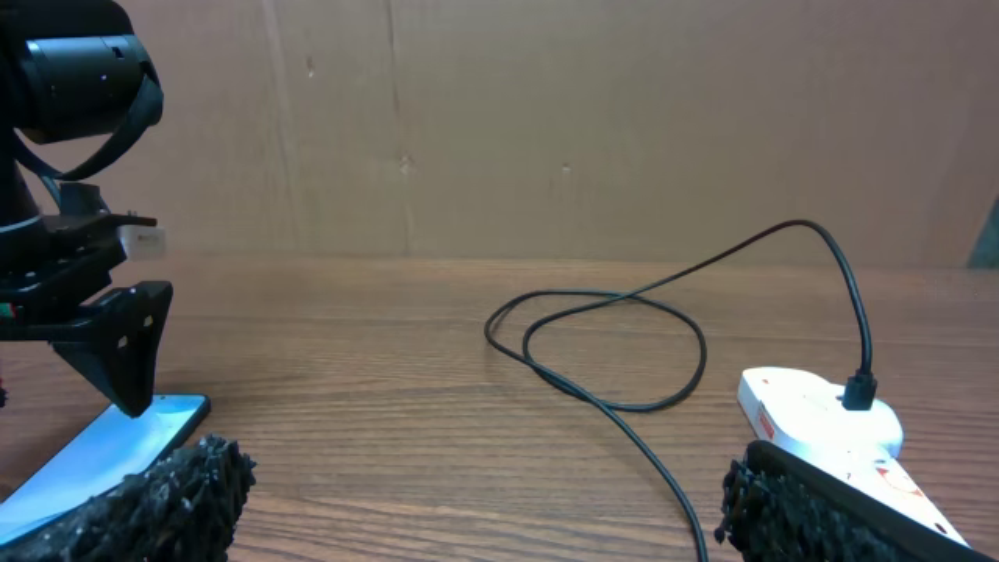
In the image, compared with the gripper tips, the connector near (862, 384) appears higher.
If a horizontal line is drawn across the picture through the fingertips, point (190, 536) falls below it.
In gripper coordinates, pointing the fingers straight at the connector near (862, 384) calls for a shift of 20.5 cm to the right and 9.9 cm down.
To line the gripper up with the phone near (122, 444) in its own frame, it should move 25.6 cm to the left and 17.4 cm down.
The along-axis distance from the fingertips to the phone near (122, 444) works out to 19.2 cm.
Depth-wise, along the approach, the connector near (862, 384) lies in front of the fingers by 16.1 cm.
